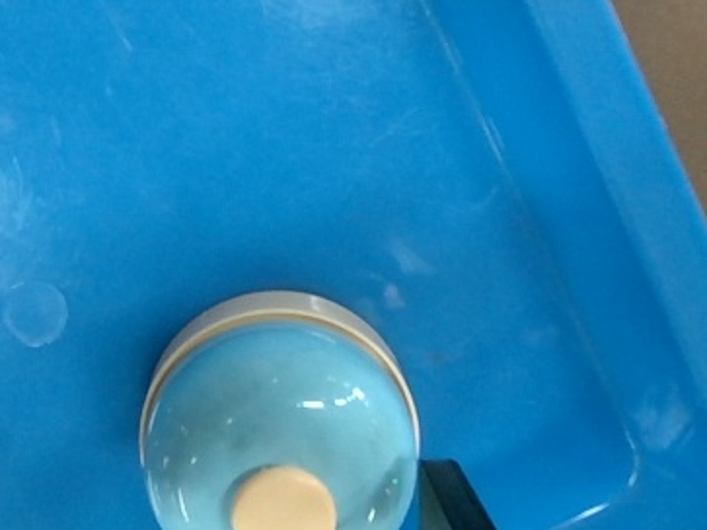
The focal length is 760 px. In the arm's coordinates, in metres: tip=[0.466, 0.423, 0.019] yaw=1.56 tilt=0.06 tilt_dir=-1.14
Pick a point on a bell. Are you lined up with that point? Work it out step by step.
Bell: pixel (281, 441)
Where the gripper would land: (196, 476)
Offset right in the image: about 0.019 m
Offset up in the image: about 0.015 m
Image right, in the arm's axes = (cos(yaw), sin(yaw)) = (cos(1.56), sin(1.56)) = (0.011, 1.000)
Image up, in the arm's axes = (-sin(yaw), cos(yaw)) = (-1.000, 0.011)
Move = offset right * image right + offset up * image up = 0.019 * (0.011, 1.000) + 0.015 * (-1.000, 0.011) = (-0.015, 0.019) m
New position = tip + move = (0.466, 0.423) + (-0.015, 0.019) = (0.451, 0.442) m
Distance to move = sqrt((-0.015)^2 + 0.019^2) = 0.024 m
Lined up (within 0.02 m)? 0.024 >= 0.02, so no
